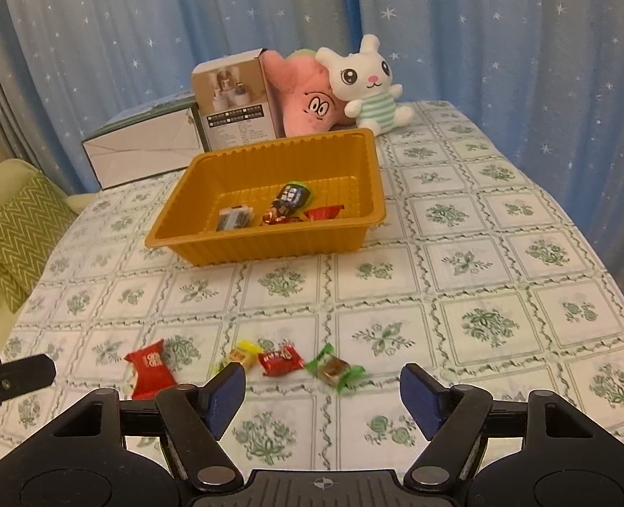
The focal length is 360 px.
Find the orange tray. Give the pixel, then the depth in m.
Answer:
(270, 241), 0.384 m

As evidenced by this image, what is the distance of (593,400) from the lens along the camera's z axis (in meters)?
0.211

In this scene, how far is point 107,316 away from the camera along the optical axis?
396 mm

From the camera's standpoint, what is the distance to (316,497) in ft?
0.161

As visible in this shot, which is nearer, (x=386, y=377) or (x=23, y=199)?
(x=386, y=377)

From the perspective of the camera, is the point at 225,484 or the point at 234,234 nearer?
the point at 225,484

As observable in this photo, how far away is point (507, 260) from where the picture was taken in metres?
0.349

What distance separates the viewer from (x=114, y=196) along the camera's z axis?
2.159 ft

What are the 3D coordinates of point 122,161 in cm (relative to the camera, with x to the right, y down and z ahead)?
(-38.5, -19.3, 66.0)

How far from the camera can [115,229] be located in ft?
1.792

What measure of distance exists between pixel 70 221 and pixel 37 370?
1269 mm

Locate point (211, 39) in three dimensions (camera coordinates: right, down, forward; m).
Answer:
(-0.276, -0.588, 0.850)

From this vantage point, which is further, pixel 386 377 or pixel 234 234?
pixel 234 234

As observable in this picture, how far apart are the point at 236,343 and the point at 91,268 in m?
0.310

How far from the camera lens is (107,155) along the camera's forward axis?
64.9cm

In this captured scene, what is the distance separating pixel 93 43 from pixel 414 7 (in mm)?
944

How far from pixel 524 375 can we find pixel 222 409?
0.255 meters

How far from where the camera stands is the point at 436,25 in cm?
65.2
